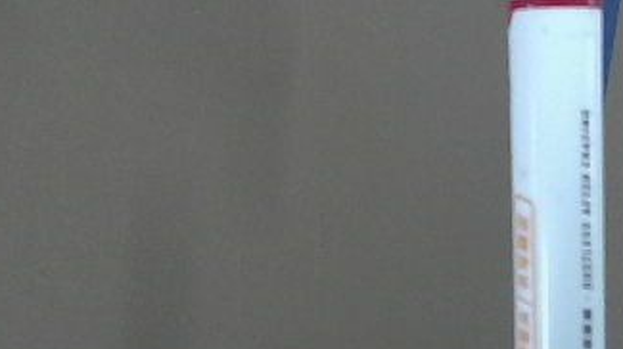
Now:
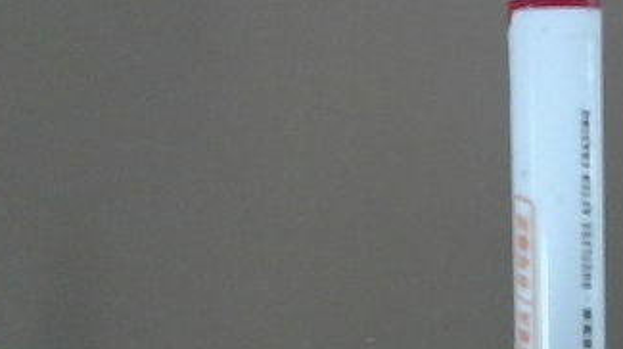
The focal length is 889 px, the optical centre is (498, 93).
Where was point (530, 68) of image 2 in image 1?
moved
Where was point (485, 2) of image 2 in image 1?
[209, 36]
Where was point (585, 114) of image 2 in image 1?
moved
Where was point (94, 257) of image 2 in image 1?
out of view
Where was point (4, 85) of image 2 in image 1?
out of view
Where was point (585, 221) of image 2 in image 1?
moved
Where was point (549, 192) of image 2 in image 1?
moved
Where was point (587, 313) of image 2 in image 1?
moved
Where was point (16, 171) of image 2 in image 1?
out of view
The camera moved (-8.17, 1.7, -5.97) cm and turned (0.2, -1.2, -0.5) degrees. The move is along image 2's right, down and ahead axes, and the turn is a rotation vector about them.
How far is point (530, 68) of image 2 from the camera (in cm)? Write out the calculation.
Same point in image 1: it moved, so can't triangulate
Estimated depth ~ 13.5 cm
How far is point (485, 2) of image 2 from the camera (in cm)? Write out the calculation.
Same point in image 1: (209, 36)
Lens distortion: small
With the camera's turn undone = (209, 36) rotated by (-0.2, 1.2, 0.5) degrees = (230, 37)
Shift in x = 230 - 485 = -255 px
Pixels from centre = 230 - 498 = -268 px
Depth = (focal length * move right - pixels from centre * move ahead) / shift = (889 * (-8.17) - (-268) * (-5.97)) / (-255) = (-7263.13 - 1599.96) / (-255) = -8863.09 / (-255) = 34.8 cm
